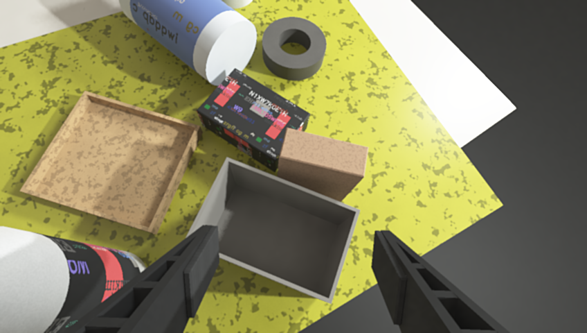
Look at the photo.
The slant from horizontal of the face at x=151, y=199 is 0°.
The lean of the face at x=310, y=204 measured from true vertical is 0°.
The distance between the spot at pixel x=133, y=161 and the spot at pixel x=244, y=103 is 10.6 cm.
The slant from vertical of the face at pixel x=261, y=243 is 90°.
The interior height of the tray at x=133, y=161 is 1.0 cm.
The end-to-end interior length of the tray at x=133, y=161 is 10.1 cm.
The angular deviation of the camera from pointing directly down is 21°.
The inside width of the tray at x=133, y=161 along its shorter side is 8.9 cm.
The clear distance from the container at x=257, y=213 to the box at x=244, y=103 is 2.1 cm.
